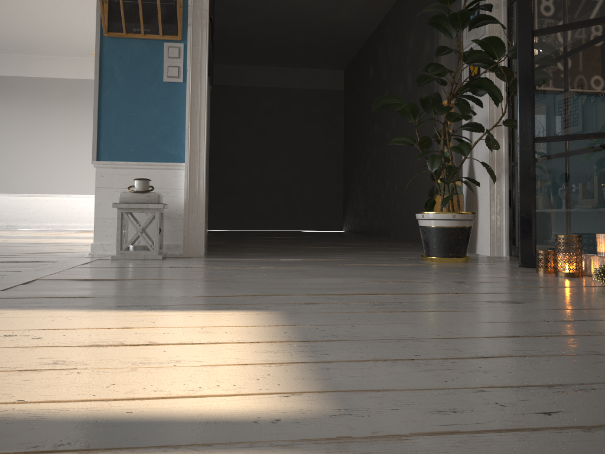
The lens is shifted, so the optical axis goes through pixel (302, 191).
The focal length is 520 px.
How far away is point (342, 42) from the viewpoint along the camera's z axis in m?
8.21

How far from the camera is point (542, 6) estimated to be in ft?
8.77

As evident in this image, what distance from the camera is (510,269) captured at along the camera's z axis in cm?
266

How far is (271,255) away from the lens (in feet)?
11.5

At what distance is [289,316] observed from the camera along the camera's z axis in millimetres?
1342

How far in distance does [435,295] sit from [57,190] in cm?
863

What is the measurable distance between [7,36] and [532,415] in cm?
928

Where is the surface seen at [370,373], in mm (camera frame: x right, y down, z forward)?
(112, 301, 864)

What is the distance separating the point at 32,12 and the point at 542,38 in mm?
6842

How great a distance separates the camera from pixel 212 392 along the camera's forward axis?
759mm

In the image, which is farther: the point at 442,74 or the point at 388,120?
the point at 388,120

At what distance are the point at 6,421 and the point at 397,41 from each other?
6469 mm

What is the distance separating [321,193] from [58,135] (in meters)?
4.71

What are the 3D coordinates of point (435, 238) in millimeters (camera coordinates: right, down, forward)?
(779, 277, 3069)

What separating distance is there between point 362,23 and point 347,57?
160 centimetres

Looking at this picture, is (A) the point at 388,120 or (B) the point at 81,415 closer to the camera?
(B) the point at 81,415

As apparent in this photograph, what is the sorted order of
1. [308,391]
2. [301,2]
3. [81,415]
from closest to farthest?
1. [81,415]
2. [308,391]
3. [301,2]

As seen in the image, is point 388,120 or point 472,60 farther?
point 388,120

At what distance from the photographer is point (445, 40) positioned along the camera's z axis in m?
5.29

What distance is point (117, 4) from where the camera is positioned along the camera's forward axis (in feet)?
11.1

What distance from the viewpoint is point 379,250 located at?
412 cm

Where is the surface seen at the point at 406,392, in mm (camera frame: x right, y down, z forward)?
(153, 297, 770)

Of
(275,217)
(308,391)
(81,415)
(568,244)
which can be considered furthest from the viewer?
(275,217)
